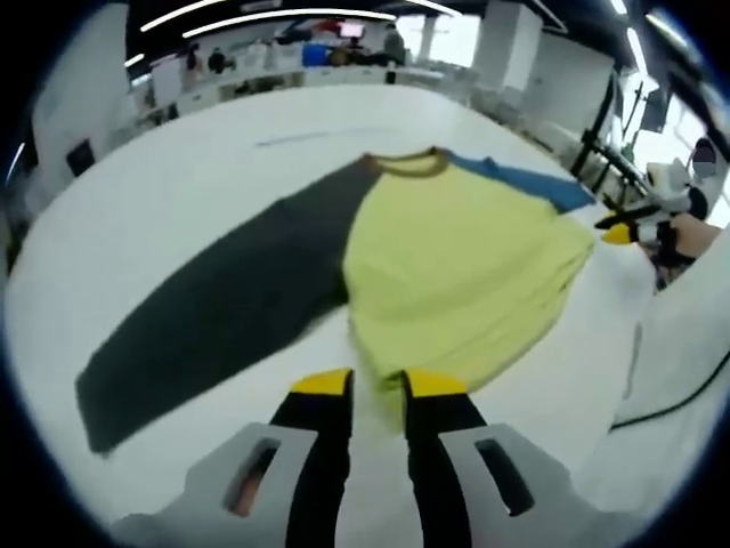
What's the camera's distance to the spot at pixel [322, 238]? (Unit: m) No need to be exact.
0.21 m
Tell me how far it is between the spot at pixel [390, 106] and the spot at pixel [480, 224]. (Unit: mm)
504 mm
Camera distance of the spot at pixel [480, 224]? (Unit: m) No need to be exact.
0.25 m
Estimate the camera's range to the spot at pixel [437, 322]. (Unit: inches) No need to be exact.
7 in
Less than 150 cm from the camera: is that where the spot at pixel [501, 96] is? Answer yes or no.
no
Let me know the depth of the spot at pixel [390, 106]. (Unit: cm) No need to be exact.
56 cm
